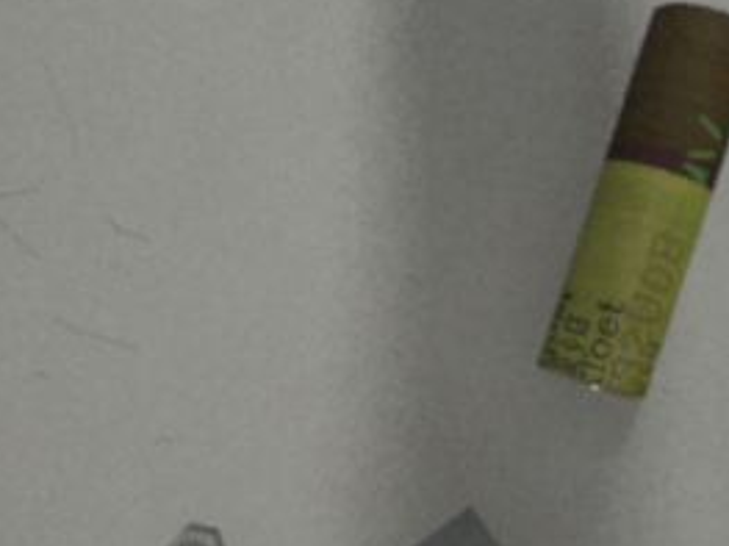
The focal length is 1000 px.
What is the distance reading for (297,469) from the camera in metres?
0.197

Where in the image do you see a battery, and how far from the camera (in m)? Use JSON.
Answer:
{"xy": [652, 198], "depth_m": 0.174}

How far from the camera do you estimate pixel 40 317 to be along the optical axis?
7.79 inches

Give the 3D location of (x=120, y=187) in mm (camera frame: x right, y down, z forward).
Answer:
(-46, -16, 198)

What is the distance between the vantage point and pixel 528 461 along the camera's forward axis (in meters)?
0.196

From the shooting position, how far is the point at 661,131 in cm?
17.5

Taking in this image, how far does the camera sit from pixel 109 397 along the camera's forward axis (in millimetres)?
198

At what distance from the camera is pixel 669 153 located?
17.4 centimetres

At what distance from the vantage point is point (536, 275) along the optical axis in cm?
19.6

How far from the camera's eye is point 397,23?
0.196 metres

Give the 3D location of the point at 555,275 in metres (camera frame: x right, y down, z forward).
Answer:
(0.038, 0.001, 0.196)
